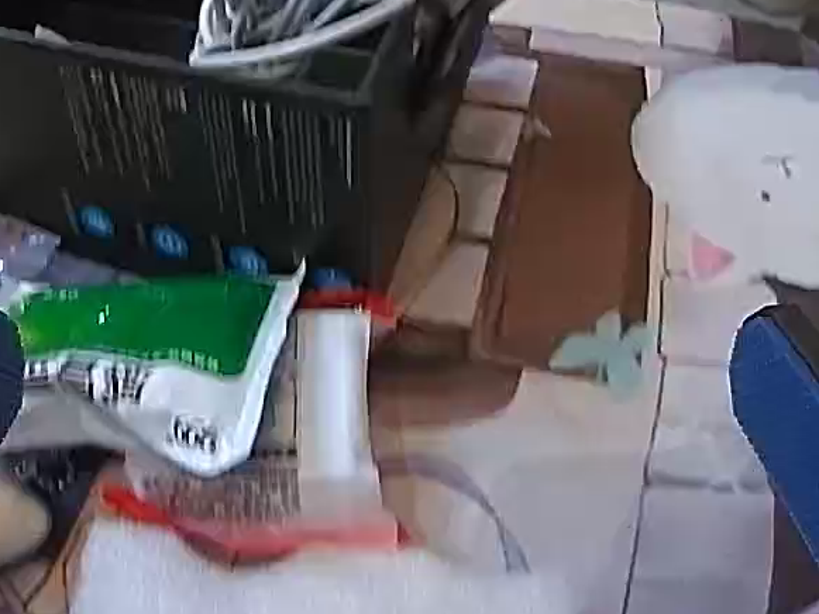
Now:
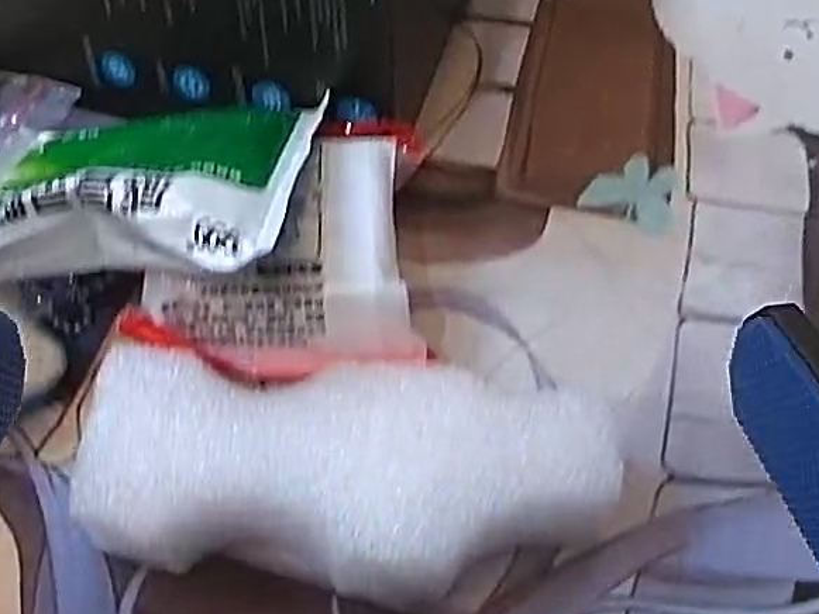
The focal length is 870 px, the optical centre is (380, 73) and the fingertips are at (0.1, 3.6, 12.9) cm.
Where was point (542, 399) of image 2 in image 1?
[506, 580]
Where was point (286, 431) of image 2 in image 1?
[263, 607]
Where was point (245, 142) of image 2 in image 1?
[223, 321]
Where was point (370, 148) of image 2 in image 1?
[345, 322]
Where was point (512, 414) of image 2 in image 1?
[477, 594]
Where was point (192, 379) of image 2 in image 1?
[173, 556]
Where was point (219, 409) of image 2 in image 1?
[199, 584]
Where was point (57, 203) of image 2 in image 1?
[39, 386]
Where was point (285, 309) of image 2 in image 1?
[261, 489]
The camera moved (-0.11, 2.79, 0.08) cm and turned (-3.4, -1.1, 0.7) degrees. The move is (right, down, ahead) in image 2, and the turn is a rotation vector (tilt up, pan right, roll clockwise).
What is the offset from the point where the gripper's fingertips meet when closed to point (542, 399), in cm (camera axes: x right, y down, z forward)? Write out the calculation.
Match in image 1: (506, 580)
Lens distortion: too large to triangulate
Estimated depth ≈ 14.1 cm
Right of the camera ≈ 2.8 cm
Down from the camera ≈ 5.6 cm
From the fingertips = (right, down, depth) − fingertips = (2.8, 5.6, 14.1) − (0.1, 3.6, 12.9) = (2.7, 2.0, 1.2) cm
Between the fingers? no
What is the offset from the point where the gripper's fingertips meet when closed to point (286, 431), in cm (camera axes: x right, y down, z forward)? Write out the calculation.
Match in image 1: (263, 607)
Lens distortion: too large to triangulate
Estimated depth ≈ 13.7 cm
Right of the camera ≈ -1.6 cm
Down from the camera ≈ 6.0 cm
From the fingertips = (right, down, depth) − fingertips = (-1.6, 6.0, 13.7) − (0.1, 3.6, 12.9) = (-1.7, 2.4, 0.8) cm
Between the fingers? no
